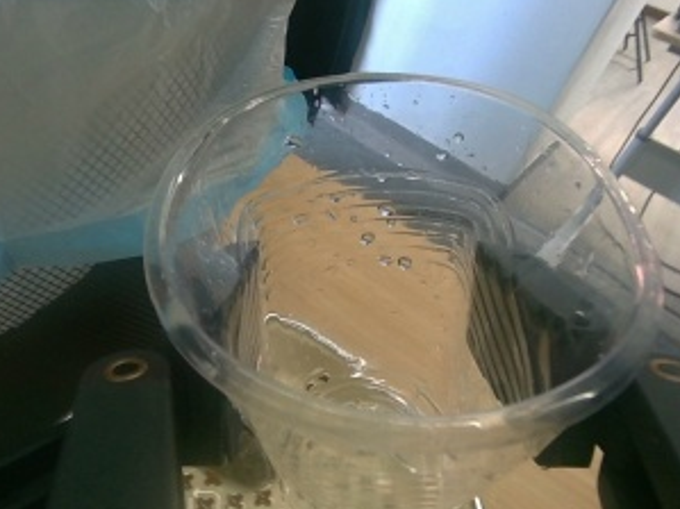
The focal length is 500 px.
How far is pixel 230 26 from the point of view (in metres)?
0.153

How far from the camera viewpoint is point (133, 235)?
6.17 inches

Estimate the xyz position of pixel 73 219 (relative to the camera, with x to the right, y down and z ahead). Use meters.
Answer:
(-0.080, -0.011, 0.144)

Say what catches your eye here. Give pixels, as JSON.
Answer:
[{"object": "cup", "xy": [401, 310]}]

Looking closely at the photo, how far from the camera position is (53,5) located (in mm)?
108

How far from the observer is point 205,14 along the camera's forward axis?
0.138 m

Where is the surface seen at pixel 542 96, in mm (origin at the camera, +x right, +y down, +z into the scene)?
(651, -510, 1606)

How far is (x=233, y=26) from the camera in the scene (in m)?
0.154

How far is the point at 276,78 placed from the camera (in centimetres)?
19.1

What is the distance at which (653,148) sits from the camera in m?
1.579

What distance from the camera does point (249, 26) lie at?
16.2 cm
